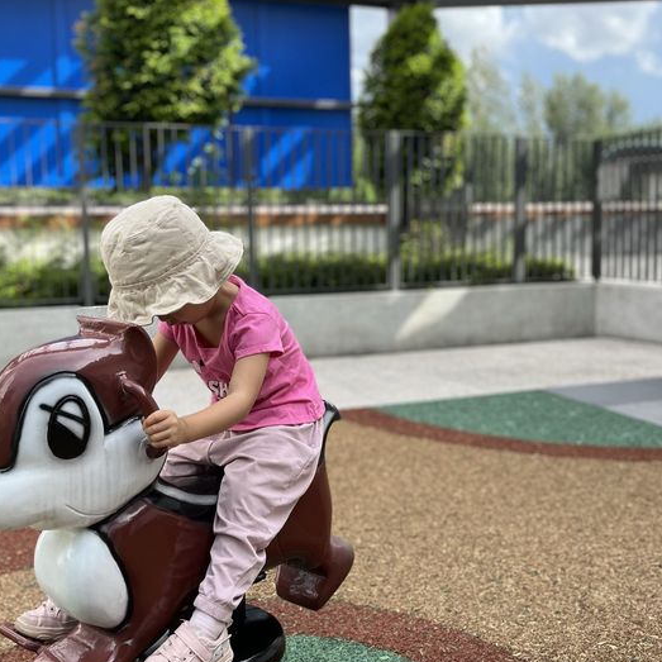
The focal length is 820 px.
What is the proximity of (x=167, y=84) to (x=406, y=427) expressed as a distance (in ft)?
17.8

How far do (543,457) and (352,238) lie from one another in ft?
15.8

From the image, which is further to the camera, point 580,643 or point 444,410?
point 444,410

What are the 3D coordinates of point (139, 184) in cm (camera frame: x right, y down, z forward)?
(-216, -166, 929)

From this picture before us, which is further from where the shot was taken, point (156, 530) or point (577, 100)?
point (577, 100)

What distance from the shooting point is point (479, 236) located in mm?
9802

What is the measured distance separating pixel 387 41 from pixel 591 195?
156 inches

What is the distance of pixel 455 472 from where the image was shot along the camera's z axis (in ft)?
15.6

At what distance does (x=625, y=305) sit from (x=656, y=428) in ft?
14.9

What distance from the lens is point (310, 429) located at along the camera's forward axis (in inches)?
79.5

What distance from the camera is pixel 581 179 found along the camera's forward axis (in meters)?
10.3

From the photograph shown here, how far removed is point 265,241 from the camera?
10.0m

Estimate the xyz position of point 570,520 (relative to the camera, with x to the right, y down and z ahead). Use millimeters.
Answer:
(1159, 919, 3935)

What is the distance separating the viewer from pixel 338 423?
5.98m

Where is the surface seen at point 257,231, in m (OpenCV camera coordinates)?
(-0.79, -1.08, 8.82)

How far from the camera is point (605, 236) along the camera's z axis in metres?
10.5

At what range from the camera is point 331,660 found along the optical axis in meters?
2.66

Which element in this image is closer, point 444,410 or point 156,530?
point 156,530

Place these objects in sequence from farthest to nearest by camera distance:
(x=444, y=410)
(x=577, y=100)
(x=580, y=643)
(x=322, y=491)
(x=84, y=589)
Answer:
(x=577, y=100) → (x=444, y=410) → (x=580, y=643) → (x=322, y=491) → (x=84, y=589)

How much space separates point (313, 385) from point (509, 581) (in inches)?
64.6

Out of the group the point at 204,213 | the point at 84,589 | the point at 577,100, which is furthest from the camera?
the point at 577,100

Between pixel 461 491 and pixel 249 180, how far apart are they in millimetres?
4994

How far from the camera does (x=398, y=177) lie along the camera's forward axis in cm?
922
